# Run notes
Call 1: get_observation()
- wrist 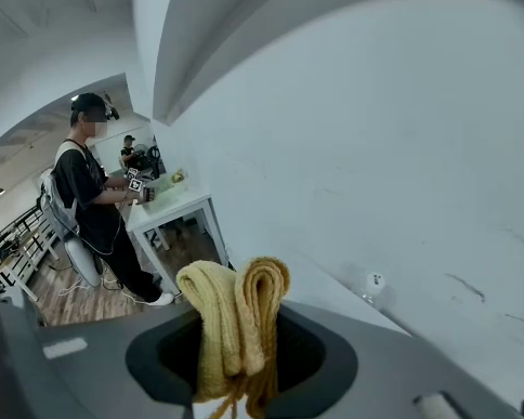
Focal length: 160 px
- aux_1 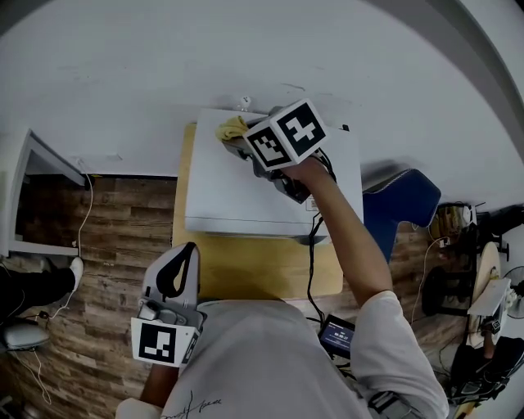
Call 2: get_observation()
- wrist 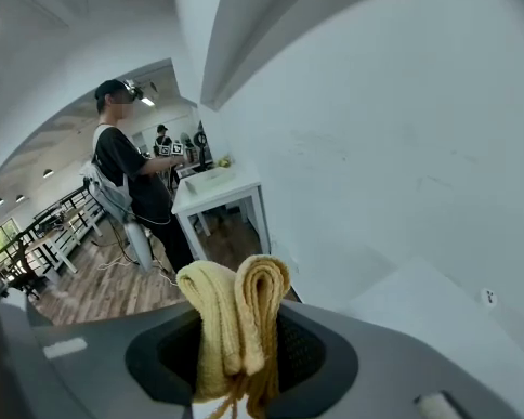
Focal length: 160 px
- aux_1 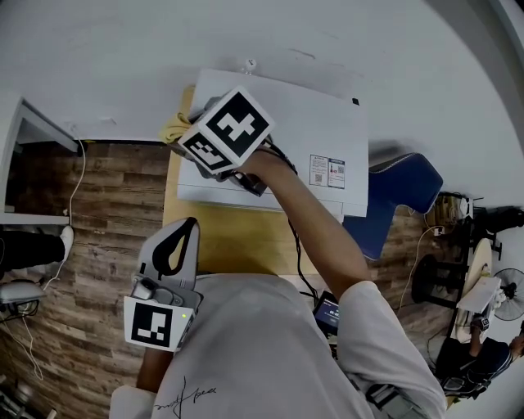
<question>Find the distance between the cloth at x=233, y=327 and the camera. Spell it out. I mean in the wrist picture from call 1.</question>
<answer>Sixty-four millimetres</answer>
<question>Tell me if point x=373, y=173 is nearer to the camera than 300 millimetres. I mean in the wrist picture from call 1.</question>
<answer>Yes</answer>
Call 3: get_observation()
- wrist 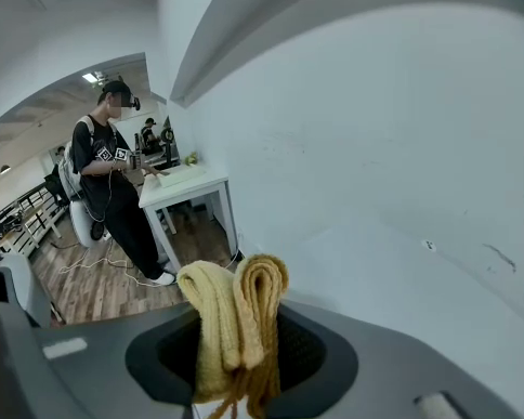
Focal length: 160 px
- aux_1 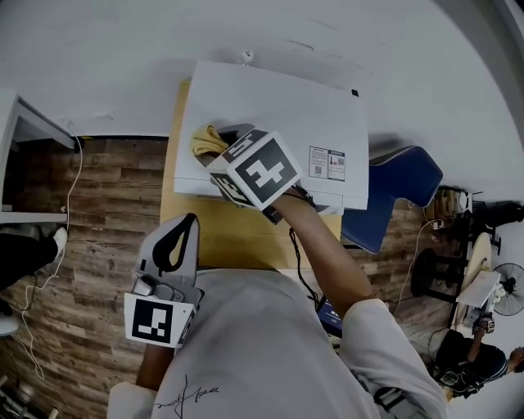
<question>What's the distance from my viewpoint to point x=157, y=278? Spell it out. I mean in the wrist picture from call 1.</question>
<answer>One thousand three hundred eighty millimetres</answer>
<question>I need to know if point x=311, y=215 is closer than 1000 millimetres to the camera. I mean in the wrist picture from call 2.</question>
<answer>Yes</answer>
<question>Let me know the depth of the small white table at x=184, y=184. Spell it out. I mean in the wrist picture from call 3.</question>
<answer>One thousand sixty-five millimetres</answer>
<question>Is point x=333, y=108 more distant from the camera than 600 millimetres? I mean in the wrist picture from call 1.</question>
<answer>No</answer>
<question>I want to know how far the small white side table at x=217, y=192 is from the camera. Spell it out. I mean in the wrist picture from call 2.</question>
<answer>One thousand seventy-one millimetres</answer>
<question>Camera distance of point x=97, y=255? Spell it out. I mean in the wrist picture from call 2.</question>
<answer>Two thousand six millimetres</answer>
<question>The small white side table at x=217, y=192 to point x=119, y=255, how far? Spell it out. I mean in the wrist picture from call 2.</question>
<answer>Two thousand two hundred twenty millimetres</answer>
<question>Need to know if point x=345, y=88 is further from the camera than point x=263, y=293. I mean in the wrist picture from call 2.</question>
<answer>Yes</answer>
